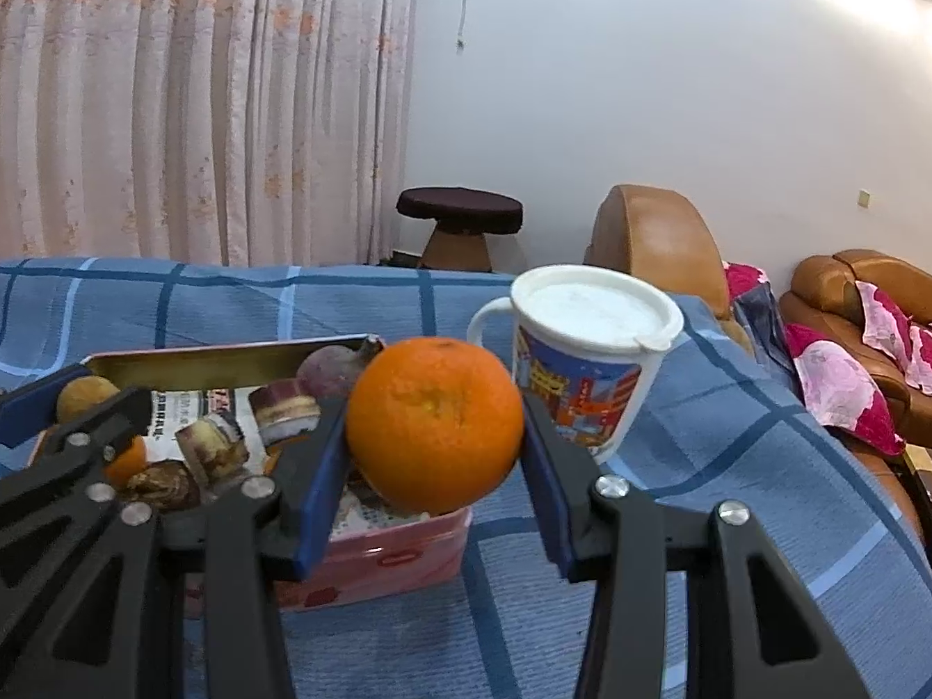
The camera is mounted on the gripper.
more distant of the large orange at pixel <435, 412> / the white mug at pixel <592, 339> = The white mug
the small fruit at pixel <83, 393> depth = 11 centimeters
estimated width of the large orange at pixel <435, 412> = 4 centimeters
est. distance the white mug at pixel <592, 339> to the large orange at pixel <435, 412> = 12 centimeters
